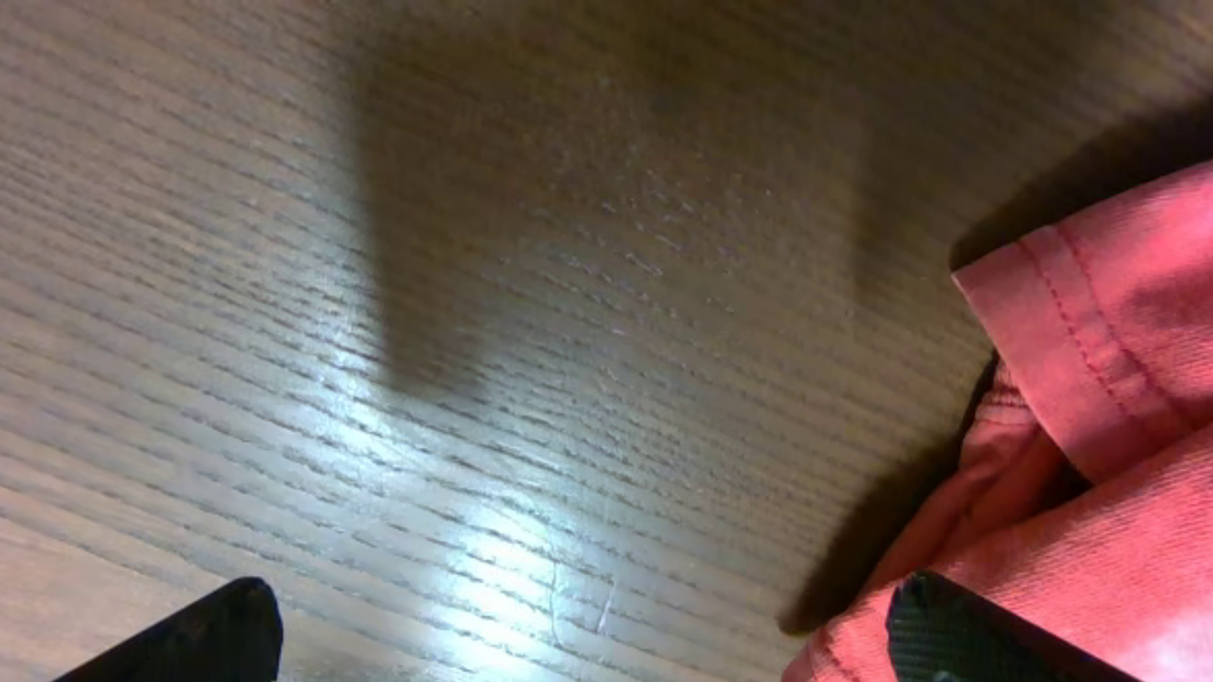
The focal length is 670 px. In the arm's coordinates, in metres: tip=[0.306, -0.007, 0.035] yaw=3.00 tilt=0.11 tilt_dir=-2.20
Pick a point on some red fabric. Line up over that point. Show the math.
Red fabric: pixel (1106, 298)
Spot straight below the gripper: (570, 454)
Error right in the picture ≈ 0.095 m
Error up in the picture ≈ 0.037 m
Picture right, in the arm's axes = (cos(yaw), sin(yaw)) = (cos(3.00), sin(3.00)) = (-0.990, 0.141)
Picture up, in the arm's axes = (-sin(yaw), cos(yaw)) = (-0.141, -0.990)
Move = error right × picture right + error up × picture up = 0.095 × (-0.990, 0.141) + 0.037 × (-0.141, -0.990) = (-0.099, -0.023) m
New position = tip + move = (0.306, -0.007) + (-0.099, -0.023) = (0.207, -0.030) m
Length of the move = √((-0.099)² + (-0.023)²) = 0.102 m
Lined up already (within 0.02 m)? 0.102 ≥ 0.02, so no
